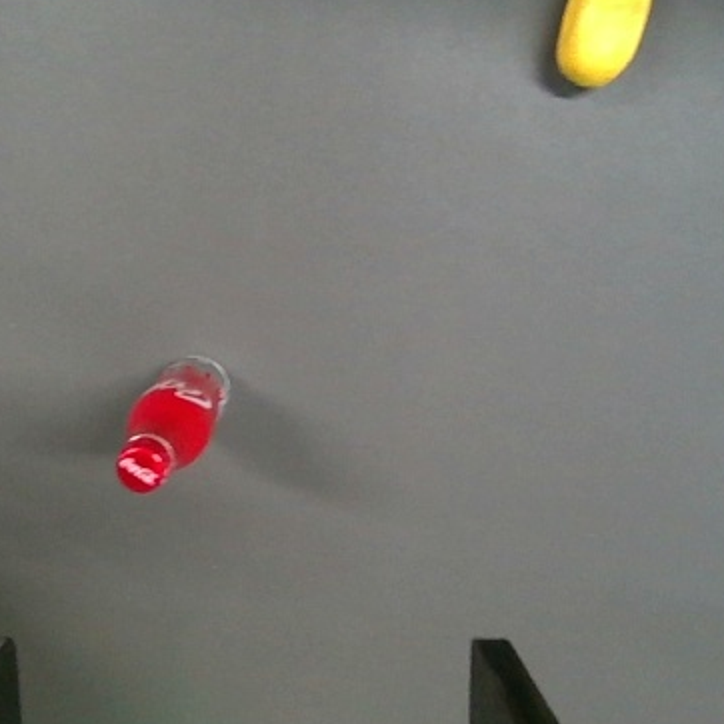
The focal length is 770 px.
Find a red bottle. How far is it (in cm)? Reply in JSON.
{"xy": [175, 419], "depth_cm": 45.6}
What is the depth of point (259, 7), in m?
0.530
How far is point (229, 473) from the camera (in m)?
0.614
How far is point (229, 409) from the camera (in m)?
0.600
